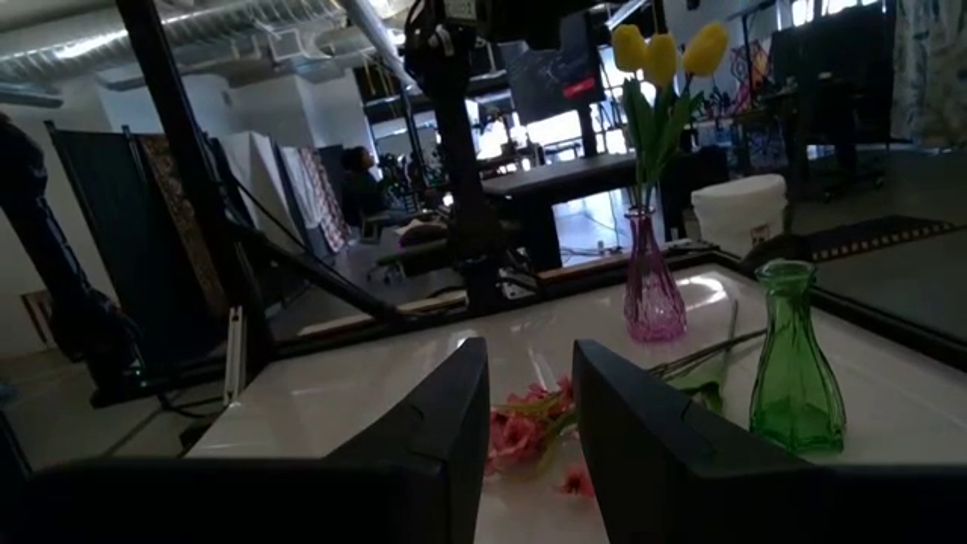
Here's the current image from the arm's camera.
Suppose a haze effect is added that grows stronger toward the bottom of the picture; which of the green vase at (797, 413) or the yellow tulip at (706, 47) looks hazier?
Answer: the green vase
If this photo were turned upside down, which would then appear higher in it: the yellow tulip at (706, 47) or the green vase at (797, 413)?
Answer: the green vase
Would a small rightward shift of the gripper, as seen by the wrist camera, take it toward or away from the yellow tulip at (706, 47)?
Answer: toward
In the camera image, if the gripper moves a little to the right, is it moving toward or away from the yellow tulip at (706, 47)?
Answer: toward
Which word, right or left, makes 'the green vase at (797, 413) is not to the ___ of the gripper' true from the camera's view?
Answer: left
